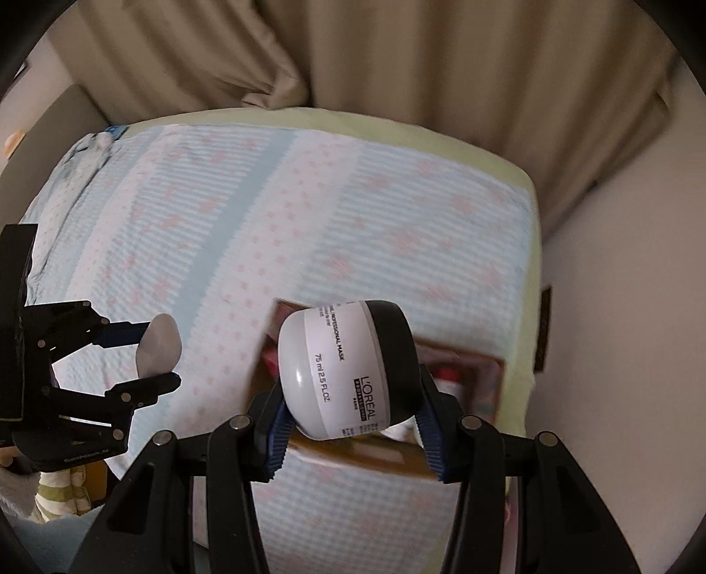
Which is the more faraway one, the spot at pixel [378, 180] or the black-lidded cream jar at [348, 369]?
The spot at pixel [378, 180]
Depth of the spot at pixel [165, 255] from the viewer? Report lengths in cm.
48.1 centimeters
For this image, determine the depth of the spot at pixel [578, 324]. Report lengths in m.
0.451 meters
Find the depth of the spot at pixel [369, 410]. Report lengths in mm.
81 millimeters
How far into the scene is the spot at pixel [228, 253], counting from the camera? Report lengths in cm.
47.2 centimeters
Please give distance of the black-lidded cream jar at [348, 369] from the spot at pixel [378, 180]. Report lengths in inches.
19.5 inches
